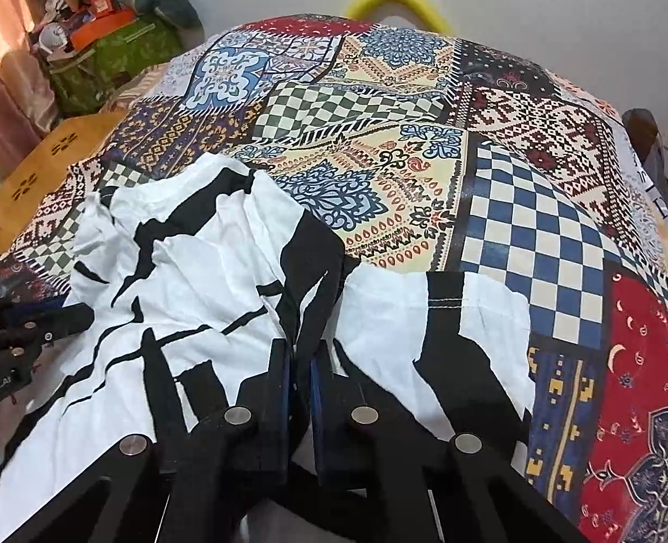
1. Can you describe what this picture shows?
A black gripper is at a crumpled white garment with black stripes, which lies on a colorful patchwork-patterned cloth.
2. Is the patchwork cloth at (537, 237) nearer the camera than pixel (377, 433), or is it the reverse?
Pixel (377, 433)
3. How far off is the white-and-black garment at (218, 269) from pixel (325, 391)? I need it in mm.
70 mm
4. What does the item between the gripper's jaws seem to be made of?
It seems to be made of soft, thin fabric.
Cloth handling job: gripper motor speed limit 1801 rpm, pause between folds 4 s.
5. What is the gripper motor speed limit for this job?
1801 rpm
